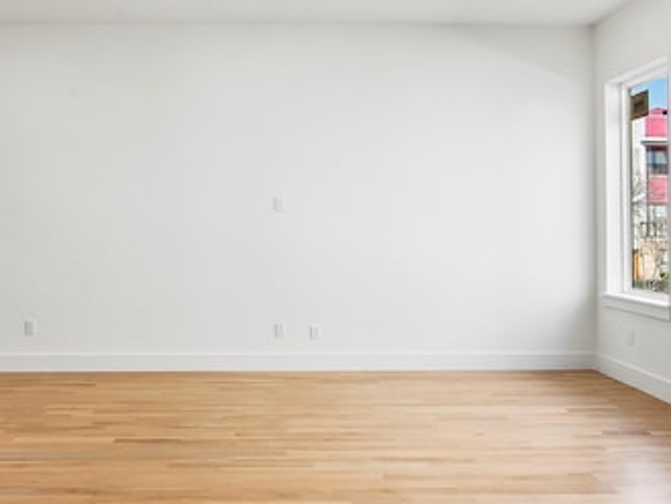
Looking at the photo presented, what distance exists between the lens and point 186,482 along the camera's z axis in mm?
2992

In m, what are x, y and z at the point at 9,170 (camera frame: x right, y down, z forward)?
(-2.74, -0.68, 5.20)

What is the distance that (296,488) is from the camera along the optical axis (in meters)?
2.96

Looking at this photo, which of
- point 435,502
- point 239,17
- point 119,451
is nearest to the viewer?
point 435,502

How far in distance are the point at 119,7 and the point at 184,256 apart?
205 centimetres

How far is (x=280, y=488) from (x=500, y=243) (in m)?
3.35

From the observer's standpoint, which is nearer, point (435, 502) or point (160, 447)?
point (435, 502)

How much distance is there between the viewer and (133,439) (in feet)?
11.8

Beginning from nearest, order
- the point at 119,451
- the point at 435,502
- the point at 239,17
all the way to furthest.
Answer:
the point at 435,502 → the point at 119,451 → the point at 239,17

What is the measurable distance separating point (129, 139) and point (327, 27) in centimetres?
192

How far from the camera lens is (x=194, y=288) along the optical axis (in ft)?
17.7

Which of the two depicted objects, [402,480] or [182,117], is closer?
[402,480]

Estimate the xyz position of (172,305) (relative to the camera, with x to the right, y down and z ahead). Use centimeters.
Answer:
(-138, 44, 537)

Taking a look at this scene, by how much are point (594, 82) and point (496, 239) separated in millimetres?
1566

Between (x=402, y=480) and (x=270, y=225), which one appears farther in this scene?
(x=270, y=225)

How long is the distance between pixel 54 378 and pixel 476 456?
335 centimetres

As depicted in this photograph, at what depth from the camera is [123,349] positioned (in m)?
5.33

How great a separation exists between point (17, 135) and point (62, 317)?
1572mm

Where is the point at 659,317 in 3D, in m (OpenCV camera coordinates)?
(2.22, 0.44, 4.75)

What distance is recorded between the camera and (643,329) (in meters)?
4.99

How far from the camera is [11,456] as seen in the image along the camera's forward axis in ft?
10.7

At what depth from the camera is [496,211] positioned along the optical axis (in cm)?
564

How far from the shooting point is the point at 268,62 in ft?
17.7
